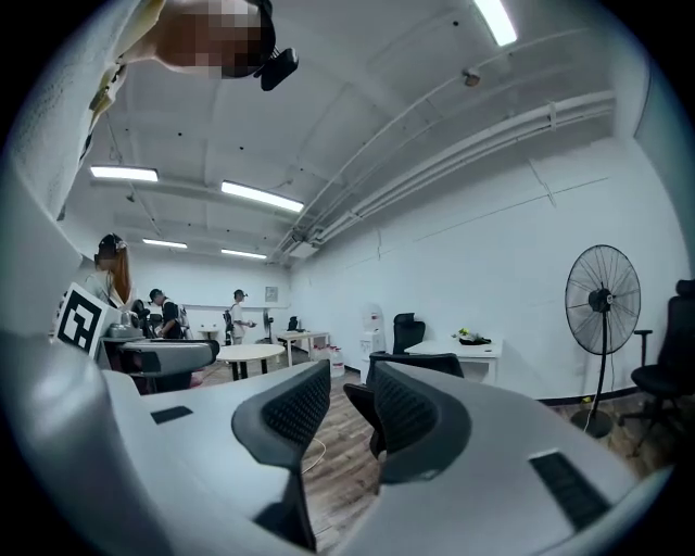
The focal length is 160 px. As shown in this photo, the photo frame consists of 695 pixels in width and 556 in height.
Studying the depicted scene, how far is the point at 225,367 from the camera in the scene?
125.28 inches

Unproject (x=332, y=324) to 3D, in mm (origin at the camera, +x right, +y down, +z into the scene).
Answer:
(-369, 1147, 3926)

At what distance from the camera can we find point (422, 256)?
7.788 feet

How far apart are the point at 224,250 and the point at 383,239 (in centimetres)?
434.5

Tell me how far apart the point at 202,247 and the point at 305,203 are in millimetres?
3954

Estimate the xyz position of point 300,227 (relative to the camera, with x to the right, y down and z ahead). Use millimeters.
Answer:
(-1283, -1340, 4240)

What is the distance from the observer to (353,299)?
11.404ft

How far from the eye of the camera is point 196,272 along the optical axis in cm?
453.6

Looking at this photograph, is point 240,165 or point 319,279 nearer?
point 240,165

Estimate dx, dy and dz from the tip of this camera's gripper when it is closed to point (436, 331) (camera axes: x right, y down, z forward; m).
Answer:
(1.215, 0.696, 1.939)

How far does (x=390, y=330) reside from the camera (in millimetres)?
2633

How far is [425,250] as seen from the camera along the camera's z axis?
2358 millimetres

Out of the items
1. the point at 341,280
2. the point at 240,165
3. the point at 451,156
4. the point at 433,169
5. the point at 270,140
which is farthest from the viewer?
the point at 341,280

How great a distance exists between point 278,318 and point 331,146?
18.921 feet

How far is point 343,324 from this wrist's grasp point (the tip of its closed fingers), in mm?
3640

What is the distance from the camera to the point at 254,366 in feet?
11.48

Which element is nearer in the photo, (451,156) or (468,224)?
(451,156)

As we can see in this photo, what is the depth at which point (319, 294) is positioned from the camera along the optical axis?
180.06 inches

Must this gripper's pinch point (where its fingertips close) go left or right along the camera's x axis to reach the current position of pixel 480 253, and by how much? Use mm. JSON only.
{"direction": "right", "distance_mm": 1671}

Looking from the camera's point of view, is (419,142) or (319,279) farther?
(319,279)

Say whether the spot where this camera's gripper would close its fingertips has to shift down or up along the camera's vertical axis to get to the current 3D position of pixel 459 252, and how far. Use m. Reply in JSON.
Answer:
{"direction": "up", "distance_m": 0.385}

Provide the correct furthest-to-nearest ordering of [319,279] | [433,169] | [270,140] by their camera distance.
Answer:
[319,279] > [270,140] > [433,169]

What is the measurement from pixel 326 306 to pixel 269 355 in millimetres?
2534

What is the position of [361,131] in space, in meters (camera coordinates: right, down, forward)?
(0.224, -2.486, 2.272)

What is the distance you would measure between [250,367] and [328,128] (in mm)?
5228

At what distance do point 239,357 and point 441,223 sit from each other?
3167 mm

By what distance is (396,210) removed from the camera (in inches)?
114.16
